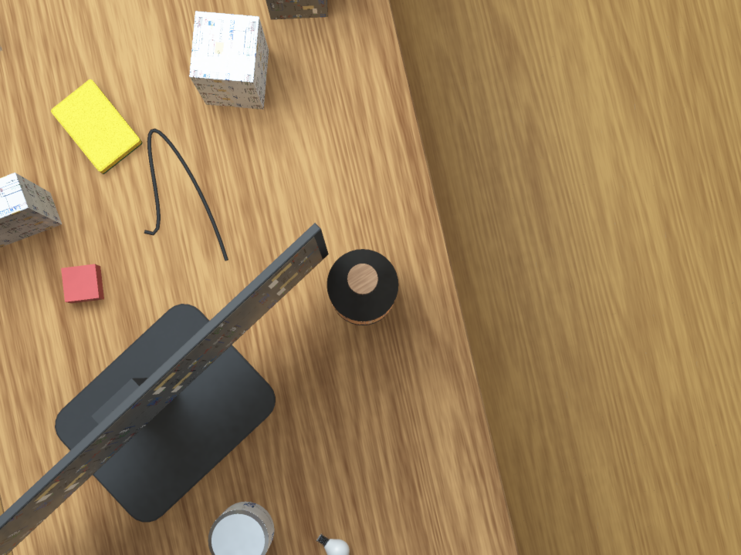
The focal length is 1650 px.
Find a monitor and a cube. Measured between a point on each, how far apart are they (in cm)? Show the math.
Monitor: at (180, 425), depth ~ 190.7 cm
Cube: at (82, 284), depth ~ 188.7 cm
Offset in the image plane ~ 19.7 cm
Depth offset = 190.7 - 188.7 = 2.0 cm
Distance = sqrt(offset in the image plane**2 + depth offset**2) = sqrt(19.7**2 + 2.0**2) = 19.8 cm
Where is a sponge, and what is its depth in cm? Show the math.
Position in the image: (96, 126)
Edge pixels: (70, 94), (122, 159)
Apparent span = sqrt((122 - 70)**2 + (159 - 94)**2) = 83 px
True span ~ 9.7 cm
Distance from the camera = focal length * true span / apparent span = 1650 * 9.7 / 83 = 192.8 cm
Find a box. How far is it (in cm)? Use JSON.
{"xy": [229, 59], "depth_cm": 175.5}
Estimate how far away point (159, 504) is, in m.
1.902
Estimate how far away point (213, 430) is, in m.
1.907
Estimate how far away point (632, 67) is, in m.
2.589
